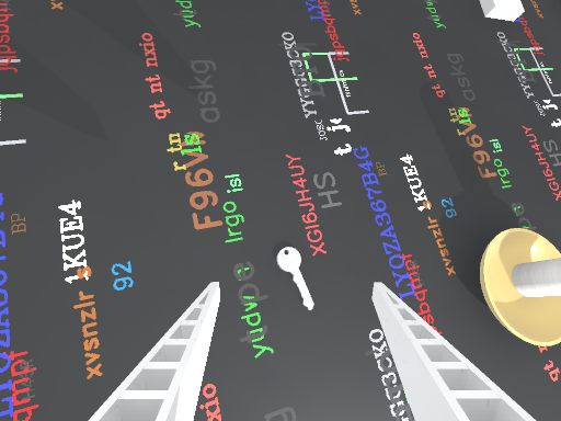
Comparing the bowl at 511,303 with the key, the fingertips are nearer to the key.
The side-to-side move that centers the gripper on point 185,16 is 3.7 inches to the left.
On the wrist cam picture, point 302,291 is away from where the fingers aim, vertically, by 1.8 inches down.
You point straight at point 215,220 after moving 2.3 inches to the left and 0.2 inches up.
